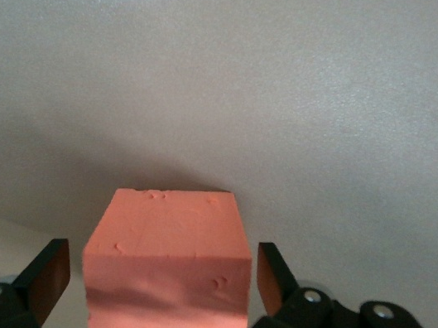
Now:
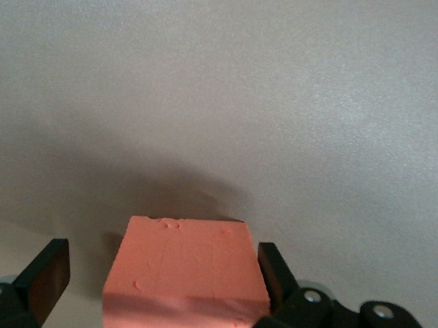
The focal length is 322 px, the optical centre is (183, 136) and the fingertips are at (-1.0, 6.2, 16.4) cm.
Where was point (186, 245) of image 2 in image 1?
[171, 212]
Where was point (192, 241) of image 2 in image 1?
[177, 209]
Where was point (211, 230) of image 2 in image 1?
[197, 200]
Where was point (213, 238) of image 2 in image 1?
[198, 206]
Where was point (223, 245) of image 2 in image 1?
[208, 212]
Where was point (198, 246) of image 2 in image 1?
[182, 213]
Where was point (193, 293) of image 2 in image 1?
[175, 253]
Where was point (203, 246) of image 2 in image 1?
[188, 213]
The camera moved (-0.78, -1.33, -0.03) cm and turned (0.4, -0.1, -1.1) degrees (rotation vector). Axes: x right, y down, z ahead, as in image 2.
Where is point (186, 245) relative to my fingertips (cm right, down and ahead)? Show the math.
In image 1: (171, 212)
Lens distortion: small
Corrected for the turn = (171, 212) rotated by (-0.4, 0.1, 1.1) degrees = (170, 214)
Shift in y = 214 - 245 = -31 px
Pixels from centre = 214 - 136 = 78 px
Depth = (focal length * move down - pixels from centre * move ahead) / shift = (322 * (-1.33) - 78 * (-0.03)) / (-31) = (-428.26 - (-2.34)) / (-31) = -425.92 / (-31) = 13.7 cm
Right of the camera = (x - centre x) * depth / focal length = (186 - 183) * 13.7 / 322 = 0.1 cm
Down from the camera = (y - centre y) * depth / focal length = (245 - 136) * 13.7 / 322 = 4.6 cm
From the fingertips = (right, down, depth) - fingertips = (0.1, 4.6, 13.7) - (-1.0, 6.2, 16.4) = (1.1, -1.6, -2.7) cm
Would the fingertips close on that exact spot? maybe
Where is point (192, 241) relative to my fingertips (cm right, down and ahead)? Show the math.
In image 1: (177, 209)
Lens distortion: small
Corrected for the turn = (177, 209) rotated by (-0.4, 0.1, 1.1) degrees = (176, 211)
Shift in y = 211 - 241 = -30 px
Pixels from centre = 211 - 136 = 75 px
Depth = (focal length * move down - pixels from centre * move ahead) / shift = (322 * (-1.33) - 75 * (-0.03)) / (-30) = (-428.26 - (-2.25)) / (-30) = -426.01 / (-30) = 14.2 cm
Right of the camera = (x - centre x) * depth / focal length = (192 - 183) * 14.2 / 322 = 0.4 cm
Down from the camera = (y - centre y) * depth / focal length = (241 - 136) * 14.2 / 322 = 4.6 cm
From the fingertips = (right, down, depth) - fingertips = (0.4, 4.6, 14.2) - (-1.0, 6.2, 16.4) = (1.4, -1.6, -2.2) cm
Would the fingertips close on that exact spot? maybe
